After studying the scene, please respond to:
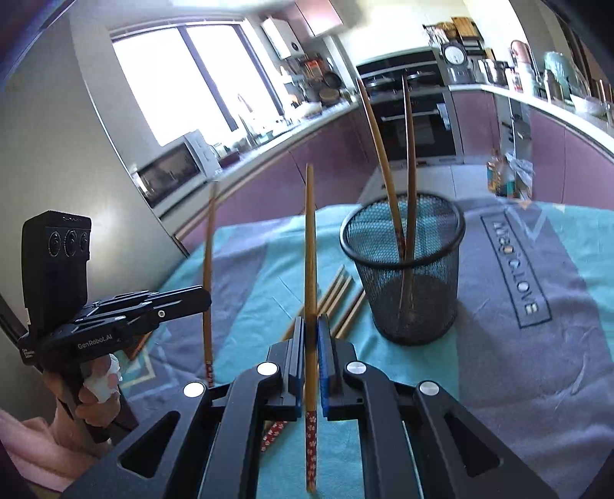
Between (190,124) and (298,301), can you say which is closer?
(298,301)

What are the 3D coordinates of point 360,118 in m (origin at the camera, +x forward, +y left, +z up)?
(1.867, -0.482, 1.390)

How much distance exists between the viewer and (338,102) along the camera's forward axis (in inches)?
82.63

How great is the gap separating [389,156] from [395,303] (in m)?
2.366

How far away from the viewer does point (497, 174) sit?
3.665 feet

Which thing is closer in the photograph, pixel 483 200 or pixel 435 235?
pixel 435 235

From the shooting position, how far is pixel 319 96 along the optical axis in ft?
6.919

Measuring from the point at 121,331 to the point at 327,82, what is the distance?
2852 millimetres

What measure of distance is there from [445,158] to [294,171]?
1658 millimetres

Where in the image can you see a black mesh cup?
[407, 276]

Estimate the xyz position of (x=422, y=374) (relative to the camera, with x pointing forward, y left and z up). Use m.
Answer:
(0.147, -0.085, -0.081)

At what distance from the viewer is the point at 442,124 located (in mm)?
1587

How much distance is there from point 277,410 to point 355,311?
0.164 meters

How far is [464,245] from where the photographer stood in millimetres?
217

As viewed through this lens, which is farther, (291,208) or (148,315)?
(291,208)

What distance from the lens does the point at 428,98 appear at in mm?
1473

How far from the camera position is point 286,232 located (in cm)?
37.2

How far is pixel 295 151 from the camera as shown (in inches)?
42.91
